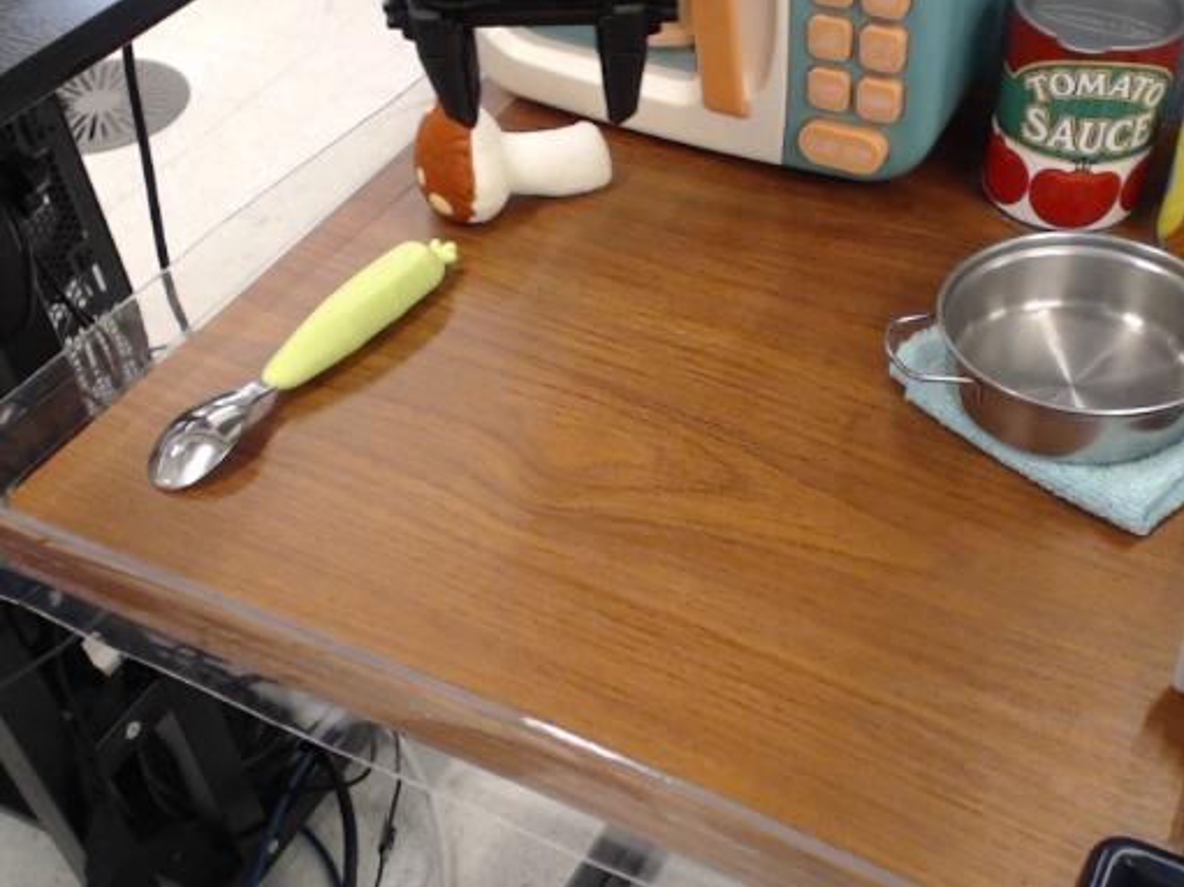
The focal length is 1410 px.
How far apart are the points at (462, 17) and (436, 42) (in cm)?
1.3
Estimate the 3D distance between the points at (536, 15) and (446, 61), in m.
0.035
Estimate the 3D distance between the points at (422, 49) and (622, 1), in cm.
7.1
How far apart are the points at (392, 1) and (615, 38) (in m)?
0.077
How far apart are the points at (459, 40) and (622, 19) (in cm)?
6.0
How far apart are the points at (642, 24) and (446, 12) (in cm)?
6.7
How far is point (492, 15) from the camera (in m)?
0.485
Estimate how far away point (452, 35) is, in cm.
48.0
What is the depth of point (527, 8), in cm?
48.3
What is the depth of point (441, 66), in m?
0.491
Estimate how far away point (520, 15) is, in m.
0.485
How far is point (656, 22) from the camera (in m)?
0.489
